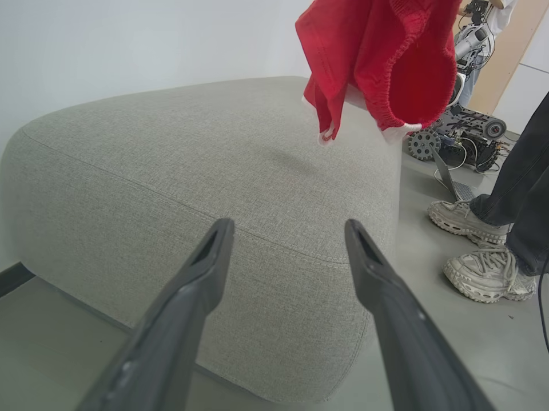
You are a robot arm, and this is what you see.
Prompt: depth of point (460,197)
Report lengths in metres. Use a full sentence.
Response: The depth of point (460,197) is 1.143 m.

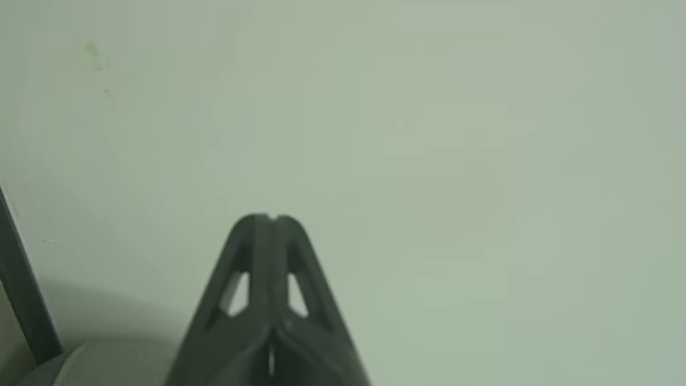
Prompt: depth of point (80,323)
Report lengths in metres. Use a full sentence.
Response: The depth of point (80,323) is 0.822 m.

